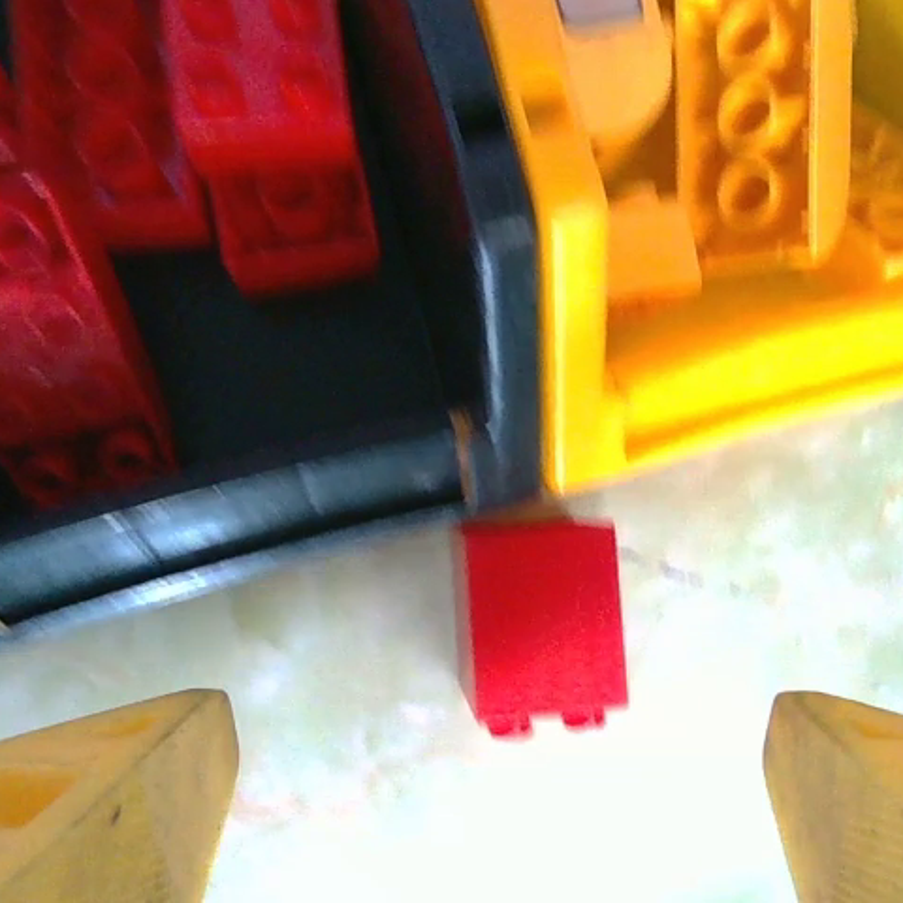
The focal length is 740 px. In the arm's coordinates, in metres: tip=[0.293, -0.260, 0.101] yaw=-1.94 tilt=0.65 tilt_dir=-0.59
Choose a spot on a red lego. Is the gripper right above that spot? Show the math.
Red lego: at (538, 584)
Spot straight below the gripper: (452, 628)
Error right in the picture ≈ 0.017 m
Error up in the picture ≈ 0.010 m
Picture right, in the arm's axes = (cos(yaw), sin(yaw)) = (cos(-1.94), sin(-1.94)) = (-0.361, -0.933)
Picture up, in the arm's axes = (-sin(yaw), cos(yaw)) = (0.933, -0.361)
Move = error right × picture right + error up × picture up = 0.017 × (-0.361, -0.933) + 0.010 × (0.933, -0.361) = (0.003, -0.019) m
Target = tip + move = (0.293, -0.260) + (0.003, -0.019) = (0.296, -0.279) m
Distance to move = √(0.003² + (-0.019)²) = 0.019 m
Lined up (within 0.02 m)? 0.019 < 0.02, so yes
